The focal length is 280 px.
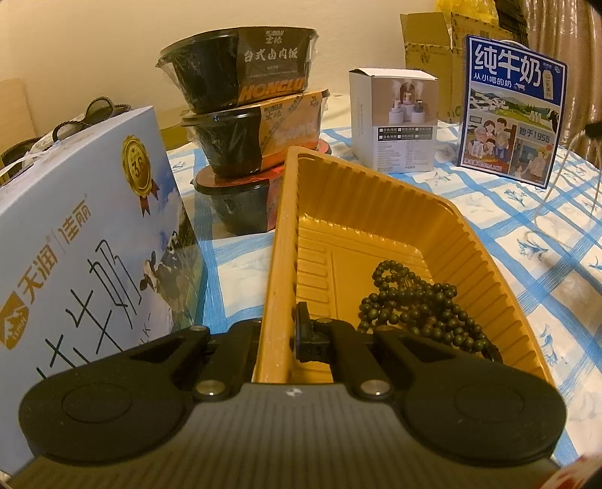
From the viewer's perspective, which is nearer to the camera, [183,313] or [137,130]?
[137,130]

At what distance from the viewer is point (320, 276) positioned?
0.23 m

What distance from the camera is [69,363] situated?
78 mm

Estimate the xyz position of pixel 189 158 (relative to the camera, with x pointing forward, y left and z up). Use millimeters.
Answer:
(631, 250, 195)

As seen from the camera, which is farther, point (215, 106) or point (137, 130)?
point (215, 106)

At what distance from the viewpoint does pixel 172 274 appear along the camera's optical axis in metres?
0.21

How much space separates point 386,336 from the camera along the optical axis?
0.08 metres

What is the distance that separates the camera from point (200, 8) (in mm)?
774

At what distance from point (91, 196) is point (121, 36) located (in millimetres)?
1137

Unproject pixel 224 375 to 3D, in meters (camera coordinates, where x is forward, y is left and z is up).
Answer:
(0.062, 0.016, -0.034)

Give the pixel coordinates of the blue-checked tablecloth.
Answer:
[564, 263]

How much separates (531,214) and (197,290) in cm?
50.9

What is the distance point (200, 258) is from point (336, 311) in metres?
0.17

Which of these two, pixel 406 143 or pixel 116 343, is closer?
pixel 116 343

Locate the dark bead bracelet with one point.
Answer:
(421, 301)

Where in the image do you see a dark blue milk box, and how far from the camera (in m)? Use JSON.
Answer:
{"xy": [511, 112], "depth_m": 0.373}

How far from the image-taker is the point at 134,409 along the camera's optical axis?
44mm

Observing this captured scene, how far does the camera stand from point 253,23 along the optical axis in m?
0.87

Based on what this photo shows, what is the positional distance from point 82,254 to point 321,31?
49.54 inches

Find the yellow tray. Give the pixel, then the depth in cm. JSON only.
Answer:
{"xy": [376, 203], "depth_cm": 30.0}

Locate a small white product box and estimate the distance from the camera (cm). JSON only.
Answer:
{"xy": [395, 120], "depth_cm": 42.2}

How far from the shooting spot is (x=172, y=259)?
0.22 metres

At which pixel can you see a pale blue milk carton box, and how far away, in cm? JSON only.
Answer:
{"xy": [82, 256], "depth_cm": 10.5}
